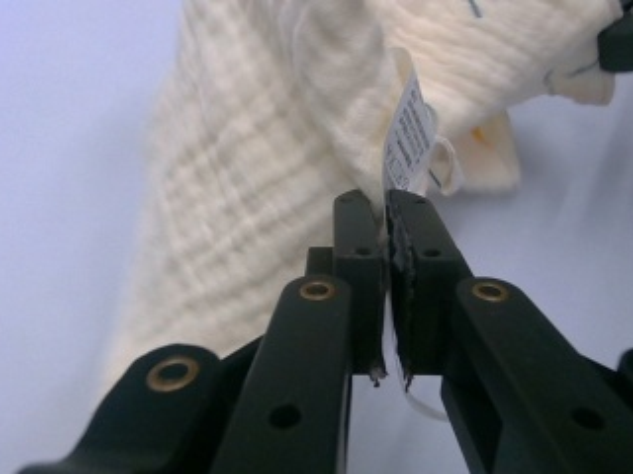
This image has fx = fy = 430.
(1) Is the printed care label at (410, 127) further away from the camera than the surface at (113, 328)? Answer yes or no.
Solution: No
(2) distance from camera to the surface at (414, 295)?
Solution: 3.2 inches
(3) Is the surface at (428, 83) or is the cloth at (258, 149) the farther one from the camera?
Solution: The cloth at (258, 149)
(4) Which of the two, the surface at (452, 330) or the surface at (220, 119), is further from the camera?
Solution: The surface at (220, 119)
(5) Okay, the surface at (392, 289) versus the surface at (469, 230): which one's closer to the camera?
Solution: The surface at (392, 289)
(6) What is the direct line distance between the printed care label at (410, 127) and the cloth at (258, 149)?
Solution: 2.7 inches
